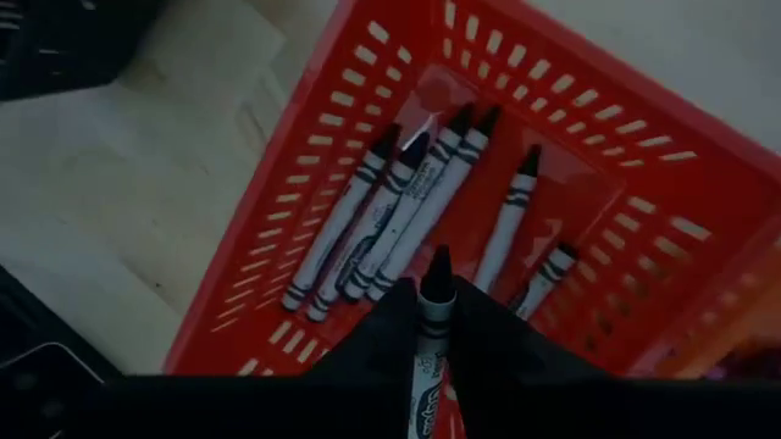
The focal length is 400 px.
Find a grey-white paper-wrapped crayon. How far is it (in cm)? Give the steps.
Location: (476, 140)
Endpoints: (373, 299), (497, 107)
Span in pixels = sqrt((497 - 373)^2 + (299 - 107)^2) = 229 px
Actual span: about 8.7 cm
Distance = focal length * actual span / span in pixels = 400 * 8.7 / 229 = 15.2 cm
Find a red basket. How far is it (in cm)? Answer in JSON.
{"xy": [657, 193], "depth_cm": 12.0}
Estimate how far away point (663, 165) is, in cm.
10.5
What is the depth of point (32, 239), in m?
0.204
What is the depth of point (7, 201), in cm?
20.2
